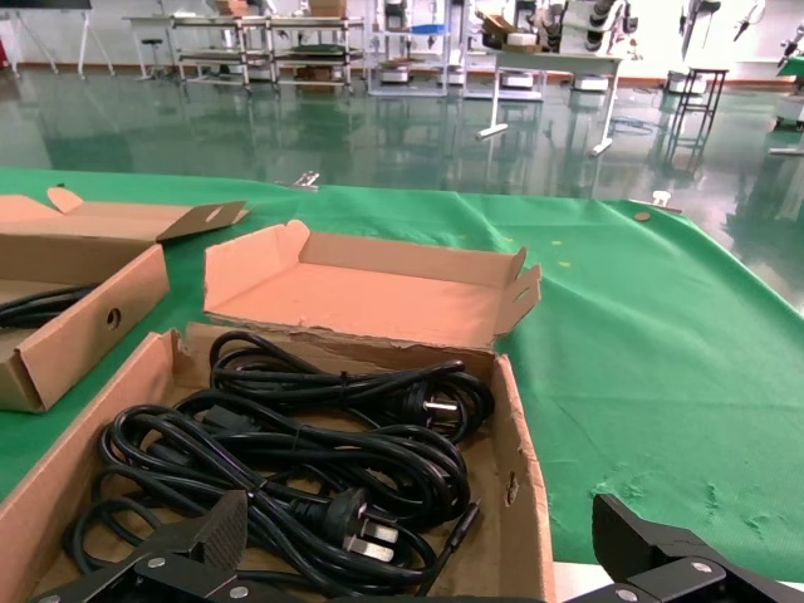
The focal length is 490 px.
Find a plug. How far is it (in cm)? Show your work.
Pixel: (339, 520)
Edge pixels: (294, 501), (398, 532)
Size in pixels = √((398 − 294)² + (532 − 501)²) = 109 px
Real size ≈ 5.5 cm
Distance from the camera = focal length × real size / size in pixels = 490 × 5.5 / 109 = 24.7 cm
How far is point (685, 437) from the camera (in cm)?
32.0
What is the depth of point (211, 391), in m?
0.326
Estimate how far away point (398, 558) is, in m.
0.246
